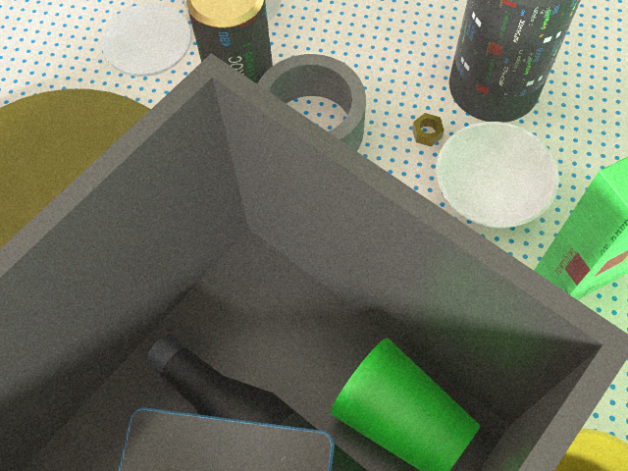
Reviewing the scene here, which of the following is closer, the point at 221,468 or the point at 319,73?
the point at 221,468

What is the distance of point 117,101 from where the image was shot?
0.697 m

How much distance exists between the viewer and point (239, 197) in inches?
23.46

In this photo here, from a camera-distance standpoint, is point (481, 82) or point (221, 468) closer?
point (221, 468)

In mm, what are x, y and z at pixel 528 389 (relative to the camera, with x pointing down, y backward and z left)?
(103, -491, -144)

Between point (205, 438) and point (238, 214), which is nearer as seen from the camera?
point (205, 438)

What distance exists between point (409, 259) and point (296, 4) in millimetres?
404

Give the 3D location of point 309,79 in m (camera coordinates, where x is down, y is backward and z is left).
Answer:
(-0.147, -0.690, 0.004)

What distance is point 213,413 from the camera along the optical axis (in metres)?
0.533

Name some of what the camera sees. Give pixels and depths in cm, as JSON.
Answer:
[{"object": "cup", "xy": [404, 410], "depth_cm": 51.4}, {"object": "can", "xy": [234, 33], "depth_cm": 61.0}]

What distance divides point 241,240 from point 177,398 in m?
0.147

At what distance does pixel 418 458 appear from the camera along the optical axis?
1.691ft

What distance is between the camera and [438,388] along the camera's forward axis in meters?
0.534

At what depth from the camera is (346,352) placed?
1.970 feet

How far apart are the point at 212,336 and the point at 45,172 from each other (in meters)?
0.229

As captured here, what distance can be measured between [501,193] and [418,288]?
210mm

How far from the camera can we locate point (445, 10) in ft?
2.477

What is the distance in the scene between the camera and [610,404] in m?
0.581
